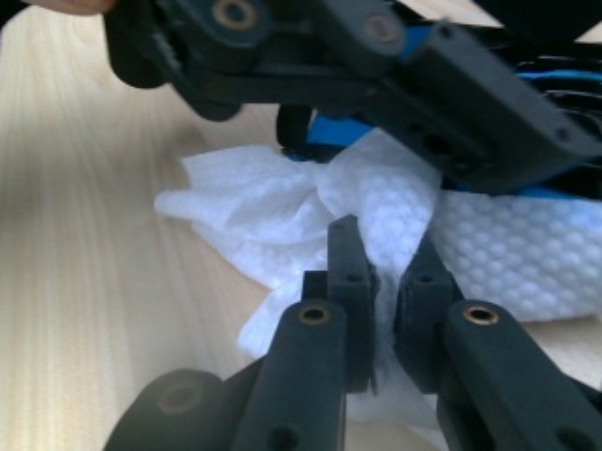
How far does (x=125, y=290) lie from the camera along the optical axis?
14.4 cm

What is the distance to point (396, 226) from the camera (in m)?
0.080

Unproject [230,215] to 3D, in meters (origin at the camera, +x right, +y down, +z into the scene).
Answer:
(-0.021, -0.003, 0.127)

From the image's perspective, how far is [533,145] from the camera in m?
0.066

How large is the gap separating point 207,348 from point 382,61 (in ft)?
0.306

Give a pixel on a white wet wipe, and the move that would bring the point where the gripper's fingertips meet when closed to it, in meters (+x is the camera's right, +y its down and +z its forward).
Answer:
[540, 258], offset (0.033, 0.001, -0.027)

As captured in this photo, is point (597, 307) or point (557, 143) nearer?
point (557, 143)

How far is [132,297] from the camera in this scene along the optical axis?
5.53 inches

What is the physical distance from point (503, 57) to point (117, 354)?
0.138 metres

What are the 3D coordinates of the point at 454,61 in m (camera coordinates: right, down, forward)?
(0.024, -0.026, 0.062)

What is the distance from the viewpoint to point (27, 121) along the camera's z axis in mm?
233

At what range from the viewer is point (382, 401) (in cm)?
8.1

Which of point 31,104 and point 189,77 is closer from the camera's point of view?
point 189,77

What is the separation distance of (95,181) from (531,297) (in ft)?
0.568

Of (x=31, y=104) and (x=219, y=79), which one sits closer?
(x=219, y=79)

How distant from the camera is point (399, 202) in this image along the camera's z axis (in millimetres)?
83

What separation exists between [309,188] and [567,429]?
87mm

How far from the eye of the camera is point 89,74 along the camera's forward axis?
0.241 m
